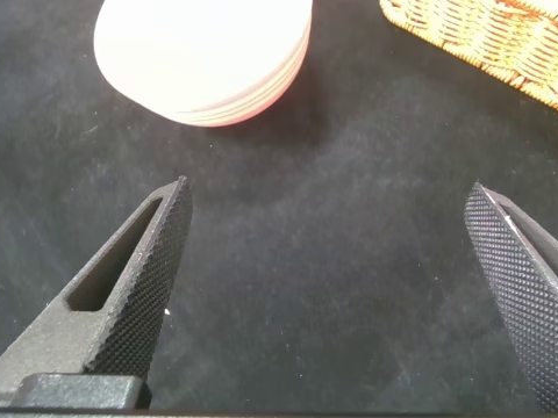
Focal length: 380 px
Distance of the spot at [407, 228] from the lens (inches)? 9.4 in
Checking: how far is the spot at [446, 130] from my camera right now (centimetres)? 25.4 cm
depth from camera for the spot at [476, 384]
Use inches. 7.9 in
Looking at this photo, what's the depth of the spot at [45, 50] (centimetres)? 38.3 cm
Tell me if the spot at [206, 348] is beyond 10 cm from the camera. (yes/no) yes
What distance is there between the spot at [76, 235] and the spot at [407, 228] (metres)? 0.247 m
